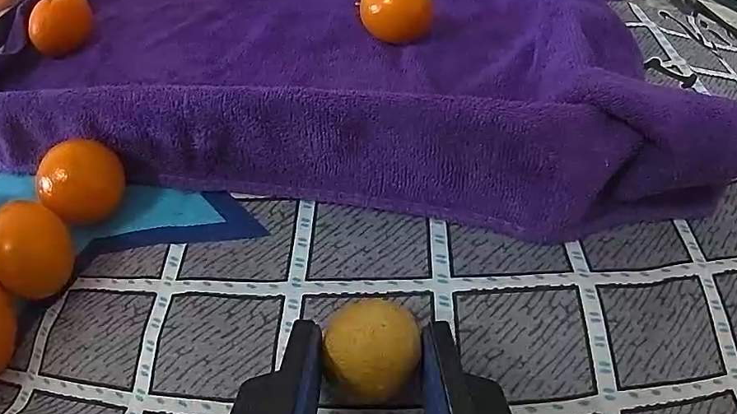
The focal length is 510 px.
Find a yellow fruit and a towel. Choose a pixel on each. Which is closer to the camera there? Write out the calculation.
Yellow fruit: at (371, 339), depth ≈ 10.6 cm
Towel: at (230, 64), depth ≈ 22.4 cm
Compare the depths: 10.6 < 22.4
Answer: yellow fruit
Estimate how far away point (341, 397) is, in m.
0.118
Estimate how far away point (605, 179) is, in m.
0.138
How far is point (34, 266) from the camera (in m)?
0.135
